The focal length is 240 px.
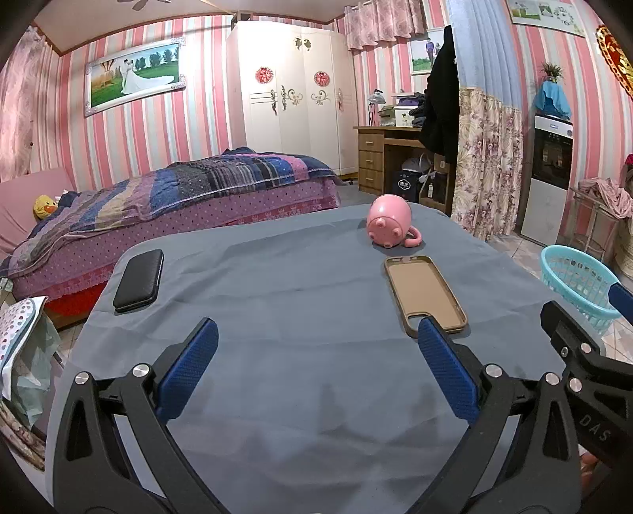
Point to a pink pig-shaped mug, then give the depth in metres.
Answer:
(389, 222), 0.377 metres

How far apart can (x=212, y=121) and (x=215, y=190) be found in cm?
214.2

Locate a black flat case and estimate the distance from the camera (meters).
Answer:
[139,280], 0.320 meters

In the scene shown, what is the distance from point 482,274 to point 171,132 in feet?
10.461

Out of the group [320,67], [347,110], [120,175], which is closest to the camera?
[120,175]

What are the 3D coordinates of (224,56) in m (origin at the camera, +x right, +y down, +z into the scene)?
(-1.166, -2.481, 2.209)

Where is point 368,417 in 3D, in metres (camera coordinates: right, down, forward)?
(0.041, 0.133, 0.160)

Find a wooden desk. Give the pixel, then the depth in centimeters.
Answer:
(380,158), 230.1 centimeters

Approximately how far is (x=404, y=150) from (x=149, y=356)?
2611mm

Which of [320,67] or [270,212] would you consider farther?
[320,67]

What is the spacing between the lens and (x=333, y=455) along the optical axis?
133mm

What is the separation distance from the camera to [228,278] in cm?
34.3

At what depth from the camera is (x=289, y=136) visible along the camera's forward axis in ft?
8.451

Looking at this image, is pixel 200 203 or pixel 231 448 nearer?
pixel 231 448

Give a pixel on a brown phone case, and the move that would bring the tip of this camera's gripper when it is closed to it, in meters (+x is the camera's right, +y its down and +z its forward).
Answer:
(425, 295), offset (0.137, 0.020, 0.152)

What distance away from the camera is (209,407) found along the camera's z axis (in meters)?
0.168

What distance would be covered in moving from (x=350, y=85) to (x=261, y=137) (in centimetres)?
148.5

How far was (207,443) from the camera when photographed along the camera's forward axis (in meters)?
0.136

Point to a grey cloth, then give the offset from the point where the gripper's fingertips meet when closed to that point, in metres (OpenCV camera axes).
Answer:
(301, 301), offset (-0.018, 0.026, 0.165)

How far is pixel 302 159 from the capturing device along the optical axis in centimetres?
134.3

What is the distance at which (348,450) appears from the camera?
0.136 meters

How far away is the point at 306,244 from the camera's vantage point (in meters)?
0.405

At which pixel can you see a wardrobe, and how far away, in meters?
[293, 99], 2.420 meters
